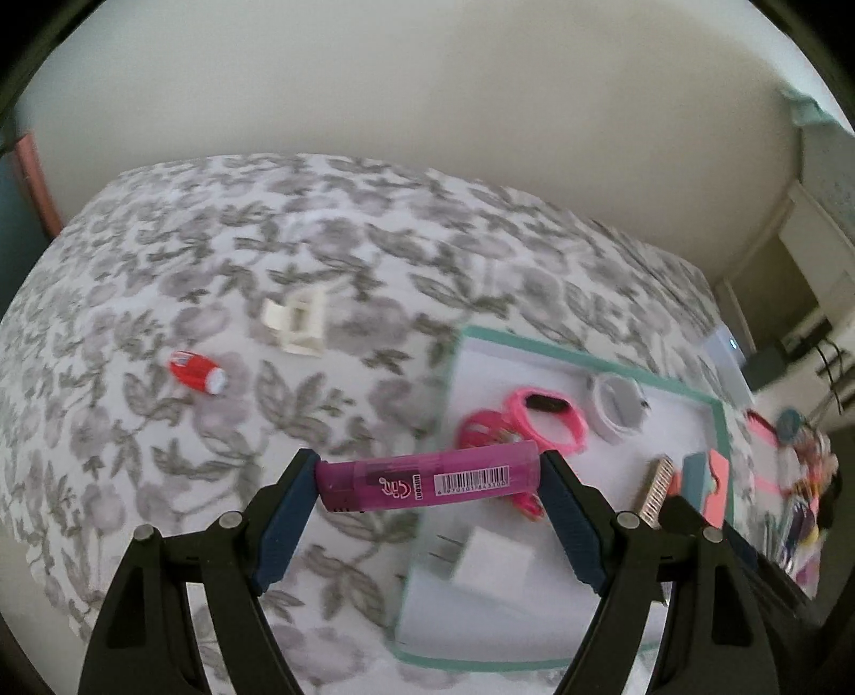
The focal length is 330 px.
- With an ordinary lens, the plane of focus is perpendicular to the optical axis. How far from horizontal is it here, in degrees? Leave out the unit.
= 33
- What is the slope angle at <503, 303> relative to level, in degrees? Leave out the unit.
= 0
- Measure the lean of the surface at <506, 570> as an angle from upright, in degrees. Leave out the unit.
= 87
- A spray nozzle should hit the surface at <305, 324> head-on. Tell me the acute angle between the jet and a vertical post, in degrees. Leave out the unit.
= 22
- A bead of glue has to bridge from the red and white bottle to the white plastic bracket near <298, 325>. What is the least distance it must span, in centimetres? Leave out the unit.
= 4.8
